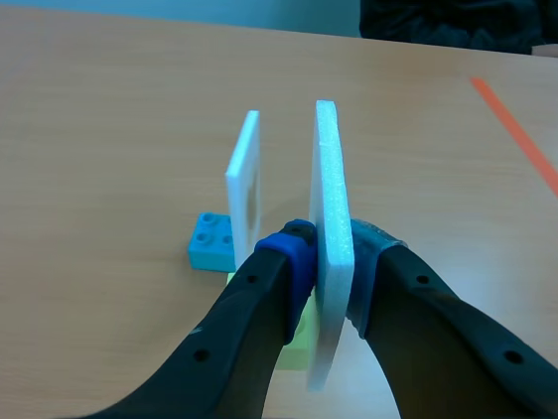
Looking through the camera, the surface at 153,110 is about 14 inches away.
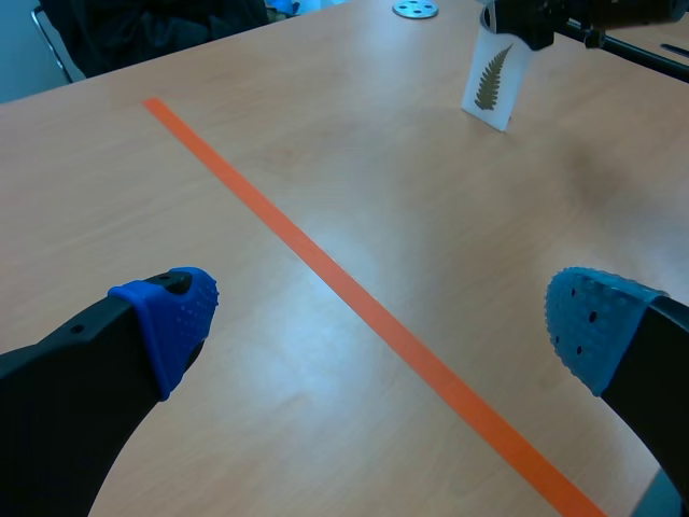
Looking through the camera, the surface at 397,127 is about 18 inches away.
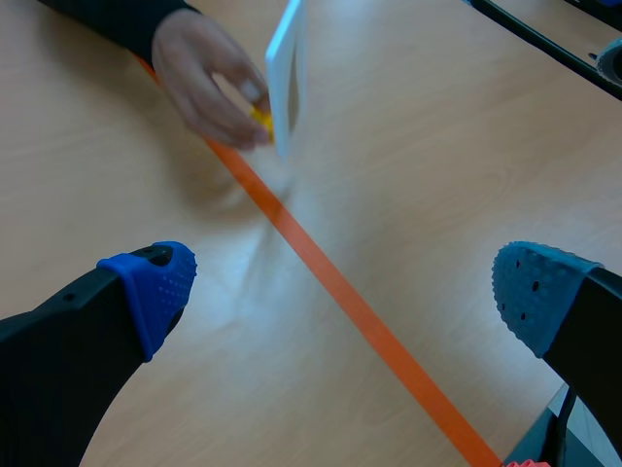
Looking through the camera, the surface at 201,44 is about 11 inches away.
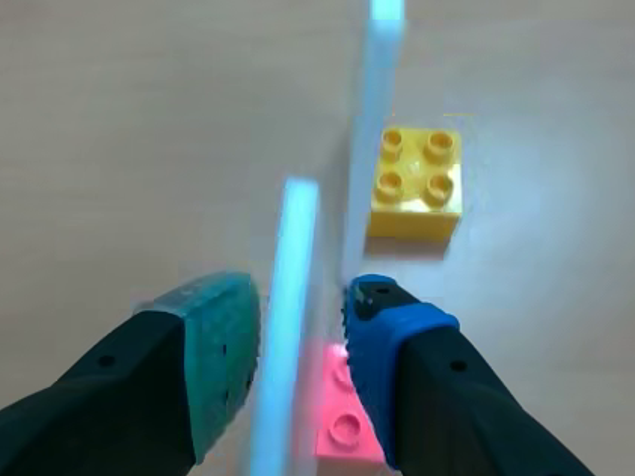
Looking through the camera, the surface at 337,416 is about 7 inches away.
